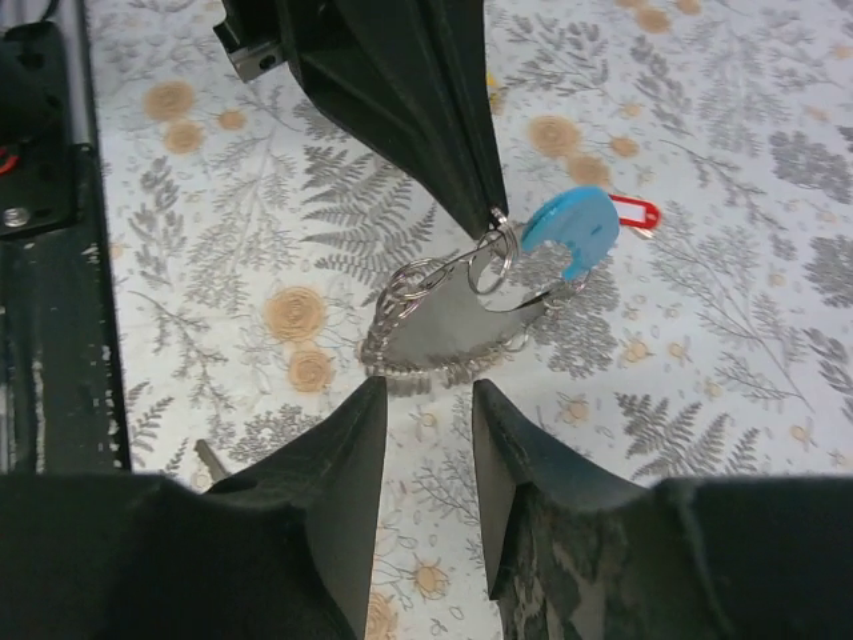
- Does the red-tagged key at (637, 214) fail to be nearer the camera than the blue tag at (579, 220)?
1. yes
2. no
- 1
- Would pushing the red-tagged key at (637, 214) toward the gripper mean moving it leftward in the camera's view?
1. no
2. yes
- 2
